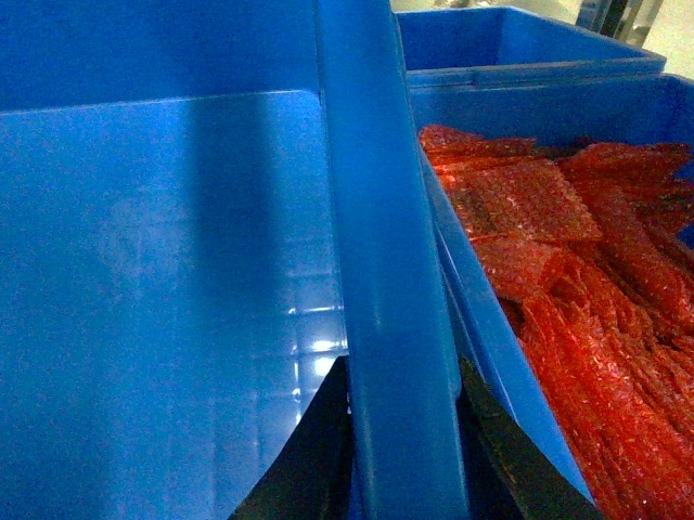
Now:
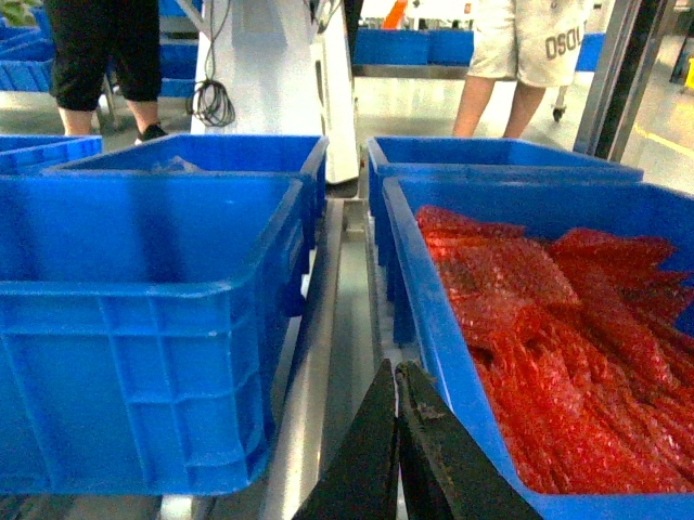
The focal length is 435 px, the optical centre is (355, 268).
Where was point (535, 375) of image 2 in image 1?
[574, 346]
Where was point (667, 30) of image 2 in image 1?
out of view
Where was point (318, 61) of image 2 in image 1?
out of view
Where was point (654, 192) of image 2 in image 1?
[674, 85]
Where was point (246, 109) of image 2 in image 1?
out of view
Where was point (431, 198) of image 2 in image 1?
[432, 111]
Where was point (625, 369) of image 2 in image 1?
[646, 308]
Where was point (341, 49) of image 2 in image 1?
out of view
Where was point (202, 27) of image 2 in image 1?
out of view
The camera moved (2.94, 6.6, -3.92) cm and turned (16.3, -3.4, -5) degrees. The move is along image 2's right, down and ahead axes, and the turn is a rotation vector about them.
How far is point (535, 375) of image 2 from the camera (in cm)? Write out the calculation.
In image 1: (574, 346)
Lens distortion: small
Without the rotation = (574, 346) rotated by (-16.3, 3.4, 5) degrees = (619, 514)
Disparity in y = 514 - 375 = 139 px
Pixels from centre = 514 - 268 = 246 px
Depth = (focal length * move down - pixels from centre * move ahead) / disparity = (435 * 6.6 - 246 * (-3.92)) / 139 = (2871 - (-964.32)) / 139 = 3835.32 / 139 = 27.6 cm
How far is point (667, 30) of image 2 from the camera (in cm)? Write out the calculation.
In image 1: out of view, so can't triangulate
Depth: about 70.9 cm
